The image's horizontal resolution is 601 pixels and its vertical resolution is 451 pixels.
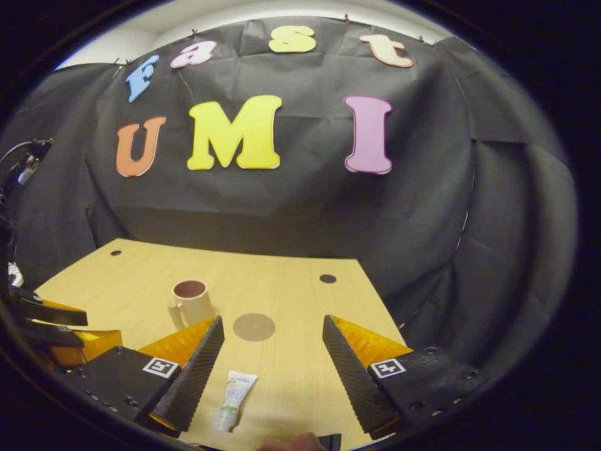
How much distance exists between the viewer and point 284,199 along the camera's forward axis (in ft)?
2.28

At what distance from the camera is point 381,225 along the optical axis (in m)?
0.70

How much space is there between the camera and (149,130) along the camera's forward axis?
59.3 cm

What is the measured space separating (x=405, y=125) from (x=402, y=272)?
633 mm

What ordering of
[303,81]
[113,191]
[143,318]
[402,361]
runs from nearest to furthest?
[402,361]
[143,318]
[303,81]
[113,191]

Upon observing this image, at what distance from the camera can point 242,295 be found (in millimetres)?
506

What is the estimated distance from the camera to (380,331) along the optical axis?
0.39m

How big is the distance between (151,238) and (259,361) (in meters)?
0.75

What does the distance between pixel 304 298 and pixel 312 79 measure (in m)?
0.84

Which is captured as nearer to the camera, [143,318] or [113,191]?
[143,318]

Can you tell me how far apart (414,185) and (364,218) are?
0.790 feet

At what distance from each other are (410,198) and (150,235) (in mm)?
1063

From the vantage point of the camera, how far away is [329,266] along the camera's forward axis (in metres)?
0.71

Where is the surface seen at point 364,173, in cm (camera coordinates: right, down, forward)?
(22.0, -19.9, 63.8)

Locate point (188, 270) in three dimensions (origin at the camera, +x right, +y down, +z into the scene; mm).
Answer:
(-366, 170, 574)

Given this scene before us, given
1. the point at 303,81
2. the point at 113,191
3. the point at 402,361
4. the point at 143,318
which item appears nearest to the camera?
the point at 402,361

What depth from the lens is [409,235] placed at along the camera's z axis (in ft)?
2.23

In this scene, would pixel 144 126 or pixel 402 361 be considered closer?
pixel 402 361

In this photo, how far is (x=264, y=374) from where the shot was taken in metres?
0.27

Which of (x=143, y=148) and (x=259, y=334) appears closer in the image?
(x=259, y=334)

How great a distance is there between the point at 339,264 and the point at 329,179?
0.35 m

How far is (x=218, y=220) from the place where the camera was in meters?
0.71

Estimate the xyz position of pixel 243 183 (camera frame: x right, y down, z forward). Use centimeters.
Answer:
(-20.2, -17.1, 69.0)
